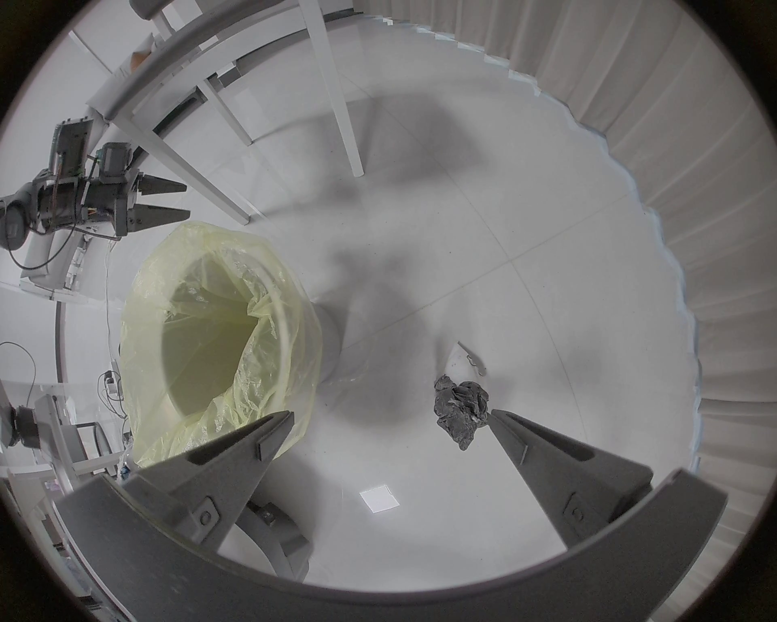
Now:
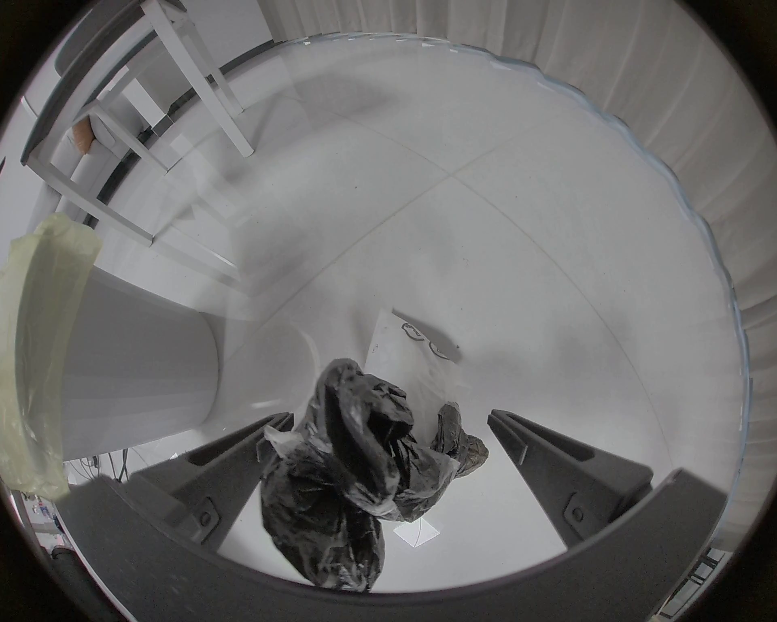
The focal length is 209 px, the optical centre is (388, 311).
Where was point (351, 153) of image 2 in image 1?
[448, 217]
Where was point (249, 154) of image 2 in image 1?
[359, 175]
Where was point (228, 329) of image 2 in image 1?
[348, 323]
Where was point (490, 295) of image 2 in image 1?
[508, 346]
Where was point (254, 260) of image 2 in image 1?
[372, 284]
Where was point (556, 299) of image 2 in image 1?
[543, 356]
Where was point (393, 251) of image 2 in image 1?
[465, 308]
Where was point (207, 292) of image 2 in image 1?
[327, 295]
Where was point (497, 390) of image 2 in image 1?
[498, 395]
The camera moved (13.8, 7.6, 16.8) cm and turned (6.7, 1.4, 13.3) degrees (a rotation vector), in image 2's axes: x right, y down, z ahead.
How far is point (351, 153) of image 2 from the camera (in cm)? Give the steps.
Same point in image 1: (448, 217)
Lens distortion: too large to triangulate
Depth by eye: about 29.0 cm
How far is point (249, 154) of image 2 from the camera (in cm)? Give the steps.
Same point in image 1: (359, 175)
Lens distortion: too large to triangulate
Depth by eye: about 32.8 cm
